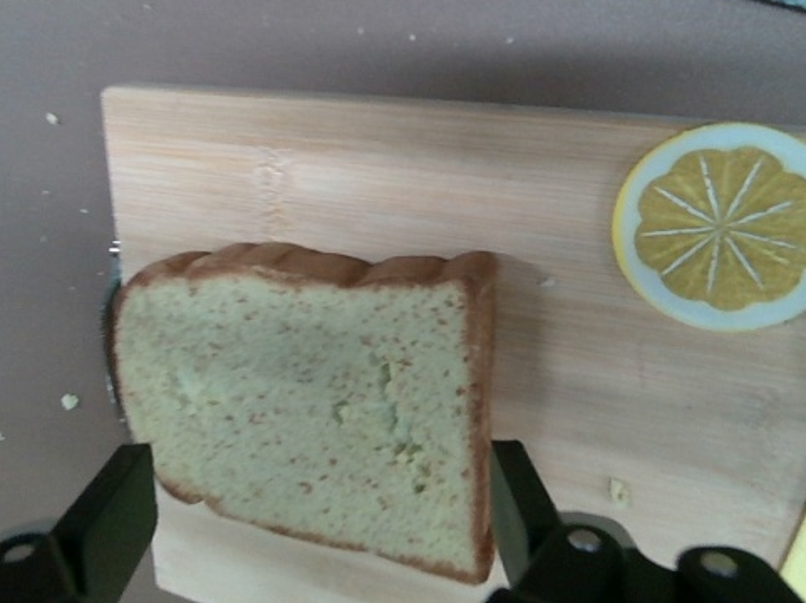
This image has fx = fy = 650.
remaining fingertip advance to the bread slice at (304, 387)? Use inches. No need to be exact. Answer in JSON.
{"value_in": 2}
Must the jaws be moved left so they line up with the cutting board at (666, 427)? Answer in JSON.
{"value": false}
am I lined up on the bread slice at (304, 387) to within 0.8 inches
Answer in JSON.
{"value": true}
